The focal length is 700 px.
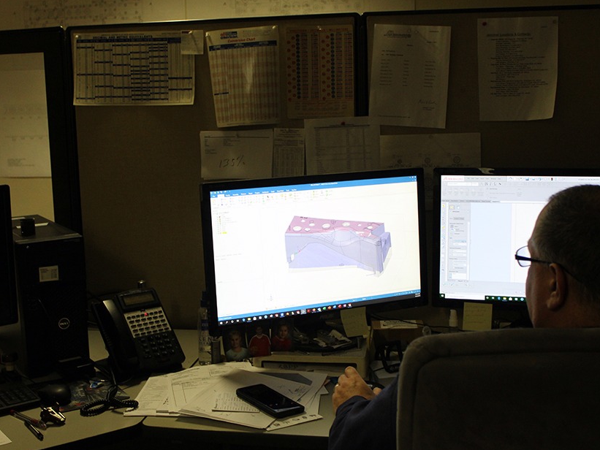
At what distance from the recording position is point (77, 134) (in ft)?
6.79

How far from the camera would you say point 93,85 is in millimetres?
2024

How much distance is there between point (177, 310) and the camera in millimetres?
2107

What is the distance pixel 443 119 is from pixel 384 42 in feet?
0.87

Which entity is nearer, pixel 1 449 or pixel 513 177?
pixel 1 449

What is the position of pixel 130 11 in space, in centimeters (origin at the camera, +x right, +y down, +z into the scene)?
(-82, -103, 338)

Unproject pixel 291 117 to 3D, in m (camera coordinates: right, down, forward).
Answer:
(-0.02, -0.30, 1.96)

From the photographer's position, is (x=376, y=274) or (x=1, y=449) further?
(x=376, y=274)

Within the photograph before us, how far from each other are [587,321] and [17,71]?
292cm

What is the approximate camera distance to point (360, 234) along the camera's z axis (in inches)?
70.4

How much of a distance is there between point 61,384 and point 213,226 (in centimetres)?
51

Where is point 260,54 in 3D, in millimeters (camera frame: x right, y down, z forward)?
(-109, -469, 1933)

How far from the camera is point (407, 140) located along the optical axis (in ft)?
6.40

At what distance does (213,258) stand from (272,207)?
0.19 metres

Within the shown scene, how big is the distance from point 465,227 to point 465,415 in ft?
3.62

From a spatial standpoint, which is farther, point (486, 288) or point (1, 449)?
point (486, 288)

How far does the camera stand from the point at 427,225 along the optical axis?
1.94 metres

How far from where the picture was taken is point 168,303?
2106mm

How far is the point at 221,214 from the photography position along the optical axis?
5.58 feet

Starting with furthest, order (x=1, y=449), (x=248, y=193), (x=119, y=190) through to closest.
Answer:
(x=119, y=190) → (x=248, y=193) → (x=1, y=449)

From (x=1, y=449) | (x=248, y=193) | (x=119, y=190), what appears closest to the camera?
(x=1, y=449)

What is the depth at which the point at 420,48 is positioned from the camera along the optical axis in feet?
6.30

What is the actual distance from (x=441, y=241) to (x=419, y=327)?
0.78 feet
